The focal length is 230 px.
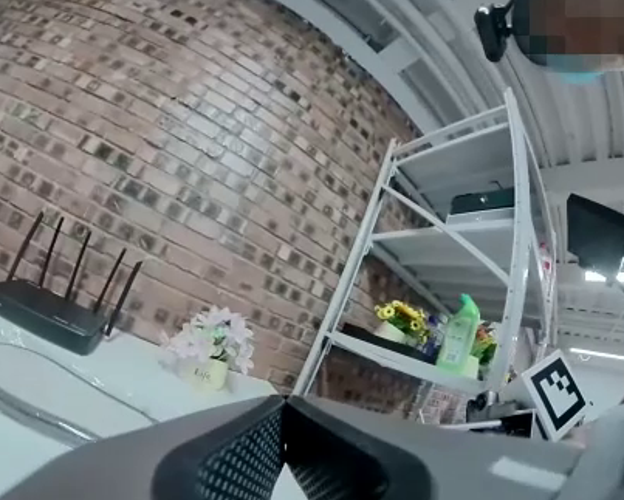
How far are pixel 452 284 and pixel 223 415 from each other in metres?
1.182

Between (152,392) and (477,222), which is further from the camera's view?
(477,222)

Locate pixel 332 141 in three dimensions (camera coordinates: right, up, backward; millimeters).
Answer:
(94, 476, -995)

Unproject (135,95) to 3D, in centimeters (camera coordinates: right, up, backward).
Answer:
(-55.8, 53.6, -57.6)

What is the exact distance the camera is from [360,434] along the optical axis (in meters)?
0.067

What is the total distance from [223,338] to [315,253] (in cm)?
50.9

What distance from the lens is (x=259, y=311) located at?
75.7 cm

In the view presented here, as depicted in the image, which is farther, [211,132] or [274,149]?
[274,149]

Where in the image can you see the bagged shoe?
(42, 389)

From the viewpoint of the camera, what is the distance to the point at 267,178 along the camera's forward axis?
81.4cm

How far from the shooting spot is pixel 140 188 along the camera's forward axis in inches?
22.93

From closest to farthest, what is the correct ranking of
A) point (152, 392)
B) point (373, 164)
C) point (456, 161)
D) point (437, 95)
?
point (152, 392)
point (456, 161)
point (373, 164)
point (437, 95)

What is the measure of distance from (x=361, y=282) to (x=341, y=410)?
0.952 metres

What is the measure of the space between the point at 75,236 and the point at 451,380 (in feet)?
3.408

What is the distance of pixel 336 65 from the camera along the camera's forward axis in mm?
1070

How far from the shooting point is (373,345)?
26.76 inches

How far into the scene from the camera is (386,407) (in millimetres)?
1082

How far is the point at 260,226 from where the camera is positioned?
2.581 ft
